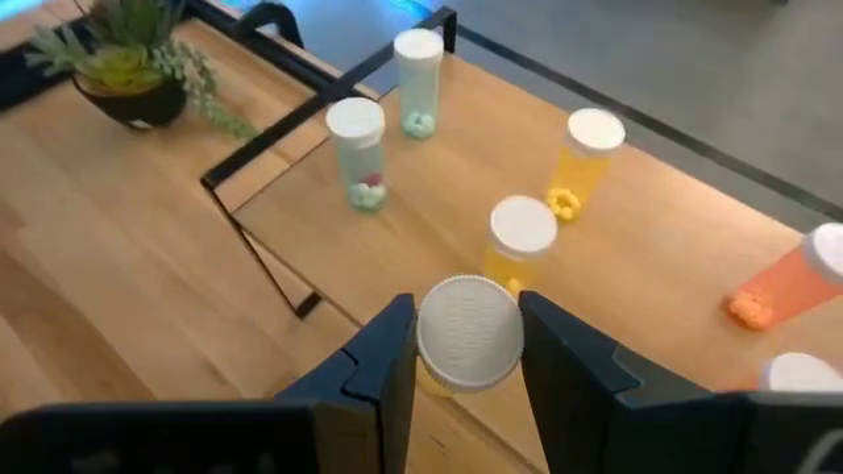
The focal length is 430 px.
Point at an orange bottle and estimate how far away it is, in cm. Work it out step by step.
Location: (790, 282)
Edge pixels: (778, 259), (814, 306)
Size in pixels = √((814 - 778)² + (306 - 259)²) = 59 px
Physical size ≈ 2.4 cm
Depth = focal length · physical size / size in pixels = 430 · 2.4 / 59 = 17.5 cm
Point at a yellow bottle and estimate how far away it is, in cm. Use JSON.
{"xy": [464, 335], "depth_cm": 9.6}
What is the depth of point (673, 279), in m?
0.23
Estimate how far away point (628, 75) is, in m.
1.92
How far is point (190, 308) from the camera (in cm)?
36.7
